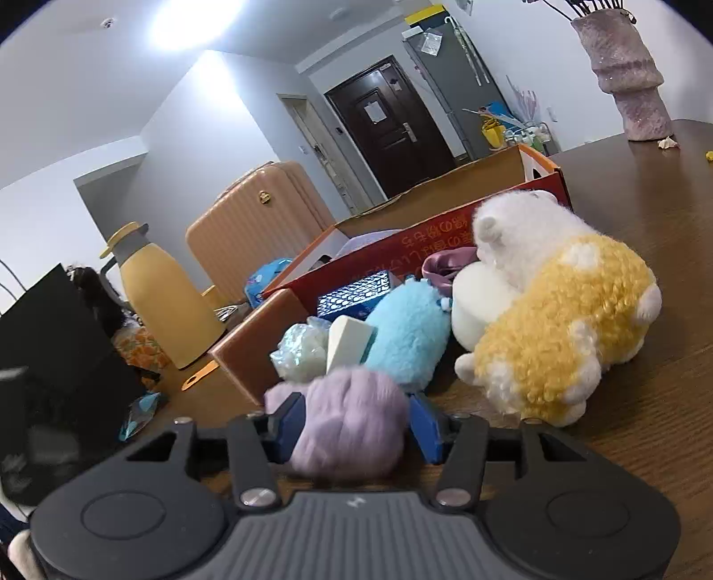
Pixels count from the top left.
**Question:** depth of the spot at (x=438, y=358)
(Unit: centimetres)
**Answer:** That's 20.1 centimetres.

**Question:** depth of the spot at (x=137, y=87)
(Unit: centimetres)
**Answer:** That's 190.7 centimetres.

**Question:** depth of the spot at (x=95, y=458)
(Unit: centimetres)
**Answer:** That's 39.2 centimetres.

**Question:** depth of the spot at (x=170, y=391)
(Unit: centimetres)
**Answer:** That's 53.3 centimetres.

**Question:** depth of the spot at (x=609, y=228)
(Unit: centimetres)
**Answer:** That's 22.6 centimetres.

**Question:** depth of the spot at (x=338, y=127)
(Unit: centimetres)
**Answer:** That's 414.7 centimetres.

